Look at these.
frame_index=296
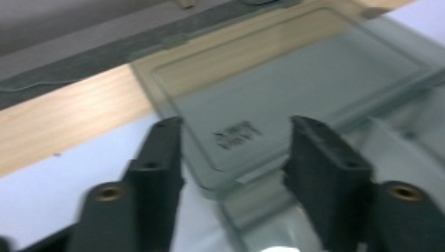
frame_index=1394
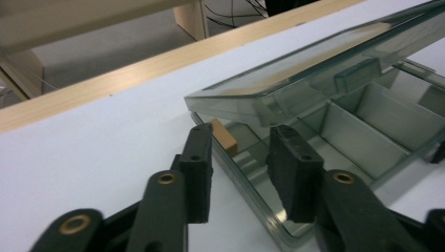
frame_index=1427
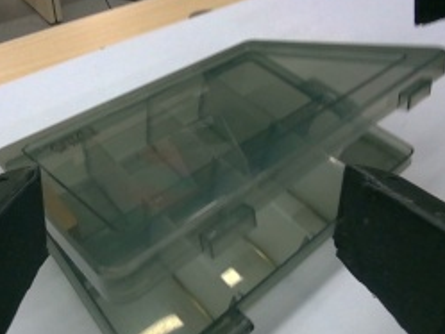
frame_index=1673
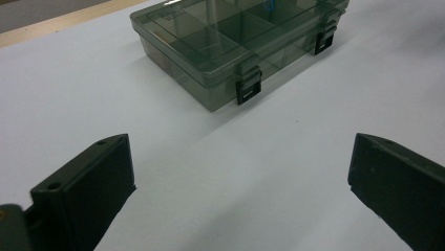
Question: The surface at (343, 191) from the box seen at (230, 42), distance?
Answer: approx. 14.9 cm

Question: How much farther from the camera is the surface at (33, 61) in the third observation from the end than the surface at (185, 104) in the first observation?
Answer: 137.1 cm

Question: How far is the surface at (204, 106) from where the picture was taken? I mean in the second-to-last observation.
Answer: approx. 25.6 cm

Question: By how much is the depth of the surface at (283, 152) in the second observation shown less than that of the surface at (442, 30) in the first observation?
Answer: 20.7 cm

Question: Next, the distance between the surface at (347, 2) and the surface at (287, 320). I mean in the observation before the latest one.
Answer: approx. 40.0 cm

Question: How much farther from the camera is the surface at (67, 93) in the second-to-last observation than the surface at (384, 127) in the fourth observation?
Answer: 10.4 cm

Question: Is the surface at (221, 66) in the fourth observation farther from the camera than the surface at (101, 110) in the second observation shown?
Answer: no

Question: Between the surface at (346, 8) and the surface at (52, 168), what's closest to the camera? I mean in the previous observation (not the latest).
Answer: the surface at (52, 168)

